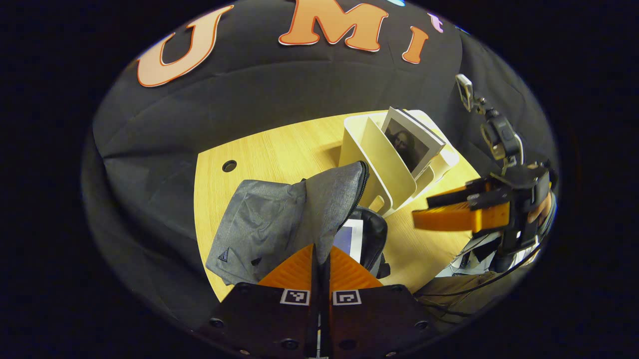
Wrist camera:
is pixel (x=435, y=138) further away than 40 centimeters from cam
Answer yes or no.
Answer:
no
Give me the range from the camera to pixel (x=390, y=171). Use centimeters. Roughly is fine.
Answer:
38 centimeters
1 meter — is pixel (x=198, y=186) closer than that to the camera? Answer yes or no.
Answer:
yes
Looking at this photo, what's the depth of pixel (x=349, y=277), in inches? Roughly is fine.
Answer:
3 inches
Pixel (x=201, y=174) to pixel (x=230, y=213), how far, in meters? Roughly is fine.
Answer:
0.26 meters
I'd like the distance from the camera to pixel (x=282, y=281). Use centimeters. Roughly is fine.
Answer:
8 centimeters
